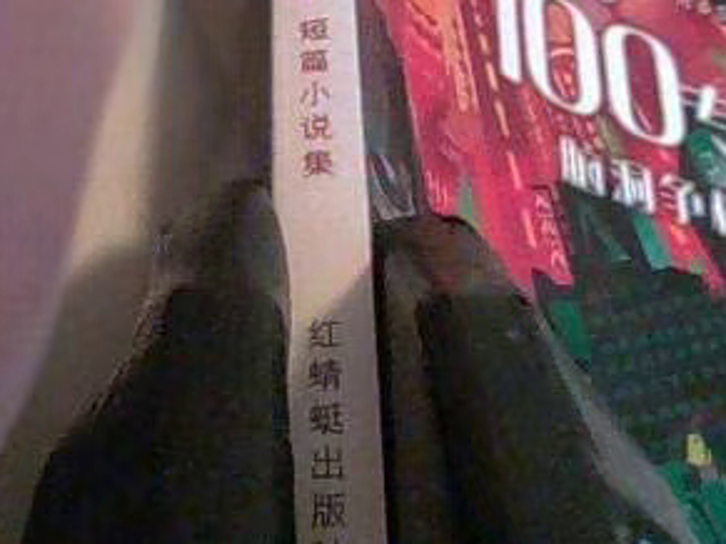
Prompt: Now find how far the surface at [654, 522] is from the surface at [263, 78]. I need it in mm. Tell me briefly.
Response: Close to 69 millimetres.

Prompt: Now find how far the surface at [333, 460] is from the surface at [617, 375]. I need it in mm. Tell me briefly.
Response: Close to 66 millimetres.

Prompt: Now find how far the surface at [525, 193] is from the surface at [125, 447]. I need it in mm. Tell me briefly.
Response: Close to 88 millimetres.

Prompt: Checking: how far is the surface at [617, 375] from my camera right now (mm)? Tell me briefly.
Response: About 139 millimetres from the camera.

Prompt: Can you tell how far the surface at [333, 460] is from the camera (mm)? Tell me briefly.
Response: Close to 83 millimetres.

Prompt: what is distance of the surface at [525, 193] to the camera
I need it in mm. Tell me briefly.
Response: Approximately 142 millimetres.

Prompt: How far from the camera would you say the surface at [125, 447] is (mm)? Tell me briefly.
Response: Roughly 65 millimetres.

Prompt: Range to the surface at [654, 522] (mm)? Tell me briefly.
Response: Approximately 67 millimetres.

